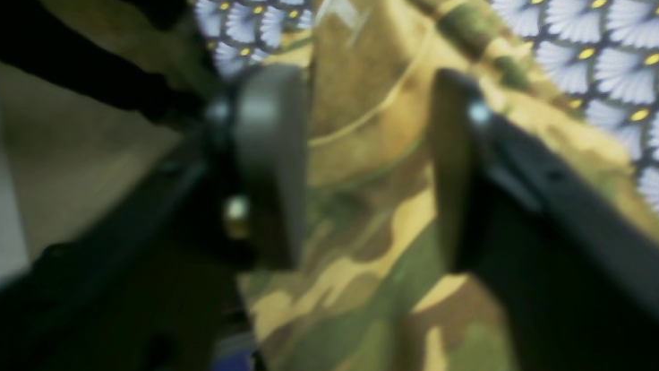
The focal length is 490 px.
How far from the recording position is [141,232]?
72 millimetres

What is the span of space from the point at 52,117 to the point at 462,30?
149.0 cm

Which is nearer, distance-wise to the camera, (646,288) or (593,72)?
(646,288)

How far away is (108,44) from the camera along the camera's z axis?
1.349 meters

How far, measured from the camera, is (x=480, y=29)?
0.706 feet

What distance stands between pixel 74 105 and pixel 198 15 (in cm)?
125.9

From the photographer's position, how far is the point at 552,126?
0.202 m

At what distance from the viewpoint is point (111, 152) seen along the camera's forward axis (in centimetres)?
134.5

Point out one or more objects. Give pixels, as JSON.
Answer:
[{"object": "T-shirt", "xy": [374, 241]}]

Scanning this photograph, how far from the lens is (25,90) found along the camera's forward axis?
1.493 meters

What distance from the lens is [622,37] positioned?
0.215m

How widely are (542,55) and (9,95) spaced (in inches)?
66.12

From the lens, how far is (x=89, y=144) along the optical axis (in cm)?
137.6

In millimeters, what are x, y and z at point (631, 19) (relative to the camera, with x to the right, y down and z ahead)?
(142, -78, 214)

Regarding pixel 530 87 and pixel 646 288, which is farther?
pixel 530 87

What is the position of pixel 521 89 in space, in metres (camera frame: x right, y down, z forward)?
(0.085, -0.042, 0.208)

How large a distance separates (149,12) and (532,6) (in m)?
1.264
